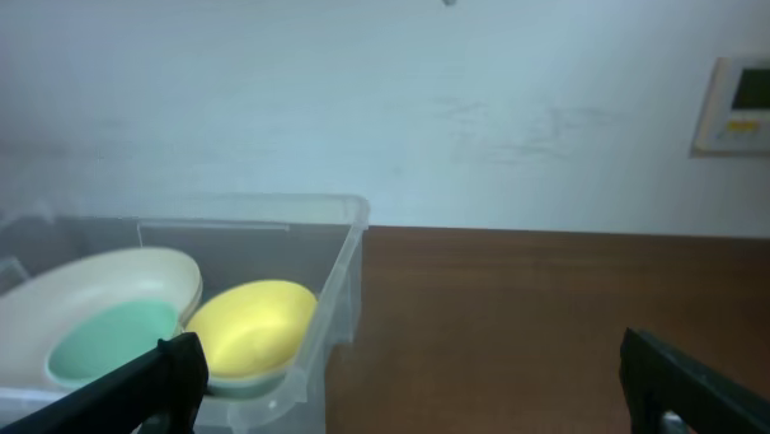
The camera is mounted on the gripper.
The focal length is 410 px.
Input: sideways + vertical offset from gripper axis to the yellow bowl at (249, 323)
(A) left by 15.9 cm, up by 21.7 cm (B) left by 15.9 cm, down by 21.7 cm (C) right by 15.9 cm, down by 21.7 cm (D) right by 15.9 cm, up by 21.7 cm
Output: B
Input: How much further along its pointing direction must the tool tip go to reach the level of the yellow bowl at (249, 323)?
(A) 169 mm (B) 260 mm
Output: B
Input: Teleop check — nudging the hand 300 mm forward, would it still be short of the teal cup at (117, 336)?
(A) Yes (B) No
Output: B
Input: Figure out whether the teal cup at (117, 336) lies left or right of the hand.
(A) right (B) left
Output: B
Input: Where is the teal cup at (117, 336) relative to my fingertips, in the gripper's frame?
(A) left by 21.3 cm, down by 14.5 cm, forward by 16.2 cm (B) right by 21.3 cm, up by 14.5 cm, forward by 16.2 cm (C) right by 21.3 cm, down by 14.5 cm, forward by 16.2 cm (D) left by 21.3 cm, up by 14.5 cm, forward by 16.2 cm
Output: A
